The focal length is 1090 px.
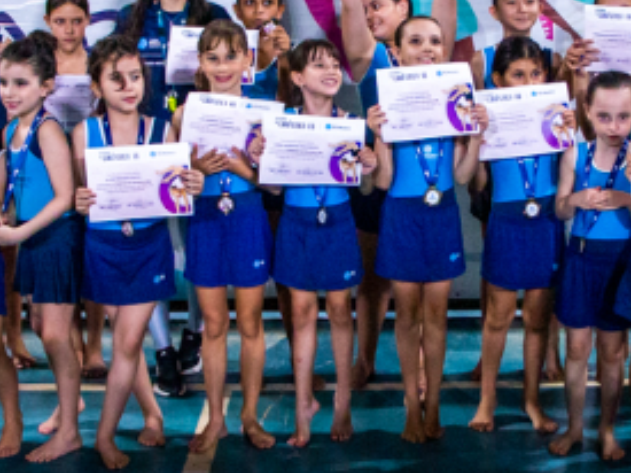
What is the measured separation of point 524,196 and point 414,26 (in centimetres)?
80

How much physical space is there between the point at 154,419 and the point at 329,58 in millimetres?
1696

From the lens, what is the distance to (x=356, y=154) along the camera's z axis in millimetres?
4235

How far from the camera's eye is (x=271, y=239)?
16.1ft

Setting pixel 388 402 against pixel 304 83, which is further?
pixel 388 402

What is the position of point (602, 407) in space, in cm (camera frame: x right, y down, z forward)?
(115, 69, 432)

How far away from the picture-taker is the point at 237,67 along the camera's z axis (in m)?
4.32

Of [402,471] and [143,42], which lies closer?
[402,471]

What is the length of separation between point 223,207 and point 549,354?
6.43ft

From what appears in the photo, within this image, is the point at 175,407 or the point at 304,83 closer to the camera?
the point at 304,83

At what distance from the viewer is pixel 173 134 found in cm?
445

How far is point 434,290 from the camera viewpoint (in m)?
4.45

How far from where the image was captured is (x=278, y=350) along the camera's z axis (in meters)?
6.01

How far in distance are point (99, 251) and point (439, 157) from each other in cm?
137

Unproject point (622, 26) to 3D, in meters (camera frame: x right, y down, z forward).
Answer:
(1.23, -0.84, 4.25)

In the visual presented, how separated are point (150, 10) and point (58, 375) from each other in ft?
5.75

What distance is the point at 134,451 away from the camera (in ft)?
15.2

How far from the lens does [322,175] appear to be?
13.9ft

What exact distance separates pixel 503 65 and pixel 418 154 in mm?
506

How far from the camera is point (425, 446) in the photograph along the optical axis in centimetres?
457

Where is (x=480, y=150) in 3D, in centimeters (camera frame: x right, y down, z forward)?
(64, -33, 417)
